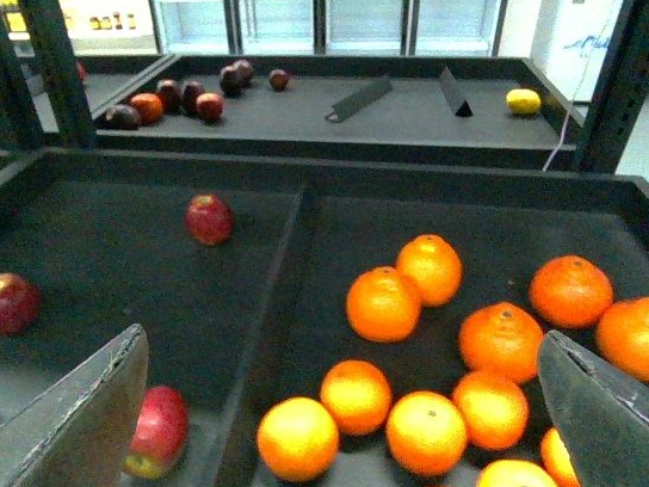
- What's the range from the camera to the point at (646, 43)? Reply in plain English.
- It's 778 mm away.
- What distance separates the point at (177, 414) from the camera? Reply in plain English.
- Looks like 492 mm.
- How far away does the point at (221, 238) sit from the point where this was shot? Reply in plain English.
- Looks like 818 mm.
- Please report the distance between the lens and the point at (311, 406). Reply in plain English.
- It's about 493 mm away.
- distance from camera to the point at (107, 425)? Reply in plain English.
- The point at (107, 425) sits about 80 mm away.
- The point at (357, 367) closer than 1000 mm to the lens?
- yep
